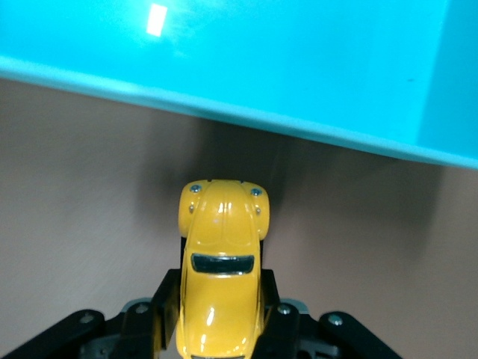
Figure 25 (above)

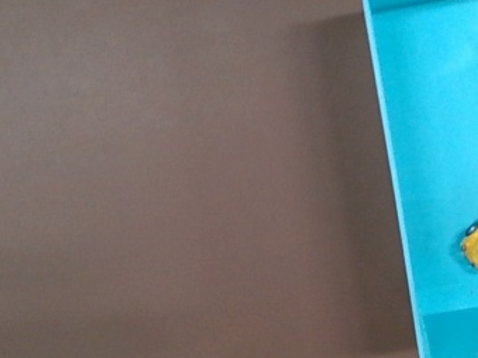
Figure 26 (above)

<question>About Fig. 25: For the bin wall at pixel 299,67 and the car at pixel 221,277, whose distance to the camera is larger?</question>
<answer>the bin wall</answer>
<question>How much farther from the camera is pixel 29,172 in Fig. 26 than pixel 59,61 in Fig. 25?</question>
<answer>390 mm</answer>
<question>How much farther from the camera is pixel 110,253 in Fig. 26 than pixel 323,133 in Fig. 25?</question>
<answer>439 mm</answer>
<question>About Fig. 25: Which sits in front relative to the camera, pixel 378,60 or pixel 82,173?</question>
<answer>pixel 82,173</answer>
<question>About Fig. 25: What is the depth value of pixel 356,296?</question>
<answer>245 mm</answer>
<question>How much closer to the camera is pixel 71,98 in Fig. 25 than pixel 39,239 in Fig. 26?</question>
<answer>397 mm</answer>
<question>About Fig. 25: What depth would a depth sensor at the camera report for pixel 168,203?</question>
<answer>207 mm</answer>
